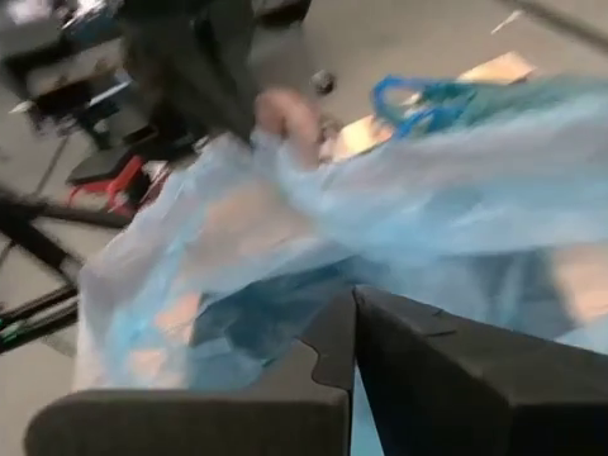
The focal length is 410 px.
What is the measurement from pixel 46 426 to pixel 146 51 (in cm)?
21.3

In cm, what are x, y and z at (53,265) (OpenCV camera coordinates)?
(-36.7, 5.5, 60.4)

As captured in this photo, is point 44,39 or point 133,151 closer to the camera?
point 44,39

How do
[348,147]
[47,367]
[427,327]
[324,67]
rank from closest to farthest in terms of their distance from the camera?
1. [427,327]
2. [348,147]
3. [47,367]
4. [324,67]

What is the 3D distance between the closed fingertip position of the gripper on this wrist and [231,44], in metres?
0.174

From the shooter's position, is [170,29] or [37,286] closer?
[170,29]

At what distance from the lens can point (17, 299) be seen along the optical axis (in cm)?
226.4

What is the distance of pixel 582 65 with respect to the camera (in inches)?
68.71

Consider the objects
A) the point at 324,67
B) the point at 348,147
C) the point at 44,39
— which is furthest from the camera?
the point at 324,67

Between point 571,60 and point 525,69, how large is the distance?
4.954ft

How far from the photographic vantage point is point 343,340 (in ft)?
0.243

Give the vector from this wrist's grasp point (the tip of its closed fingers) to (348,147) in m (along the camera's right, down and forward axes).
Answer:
(0.063, -0.155, 0.585)

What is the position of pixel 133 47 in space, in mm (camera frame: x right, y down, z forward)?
(-88, -93, 213)

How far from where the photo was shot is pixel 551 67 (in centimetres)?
180.8

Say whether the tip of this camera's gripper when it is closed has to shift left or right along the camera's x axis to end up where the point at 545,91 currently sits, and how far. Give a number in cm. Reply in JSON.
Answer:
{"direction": "right", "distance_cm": 26.2}

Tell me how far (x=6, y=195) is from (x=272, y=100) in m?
0.469

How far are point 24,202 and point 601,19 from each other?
2.433 m

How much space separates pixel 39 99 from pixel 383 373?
222mm

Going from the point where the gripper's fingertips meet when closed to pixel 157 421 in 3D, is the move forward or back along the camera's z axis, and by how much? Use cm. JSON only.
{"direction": "back", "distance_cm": 7.3}

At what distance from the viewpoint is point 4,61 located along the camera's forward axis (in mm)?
187

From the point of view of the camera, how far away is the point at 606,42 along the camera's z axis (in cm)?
178.3

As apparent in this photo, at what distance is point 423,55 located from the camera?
2273mm

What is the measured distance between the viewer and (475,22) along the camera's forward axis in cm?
231.4

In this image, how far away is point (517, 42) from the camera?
2.036 m

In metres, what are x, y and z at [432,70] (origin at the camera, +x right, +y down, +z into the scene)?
(0.678, -0.832, 2.146)

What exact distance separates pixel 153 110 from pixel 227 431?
8.894ft

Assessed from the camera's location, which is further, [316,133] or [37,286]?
[37,286]
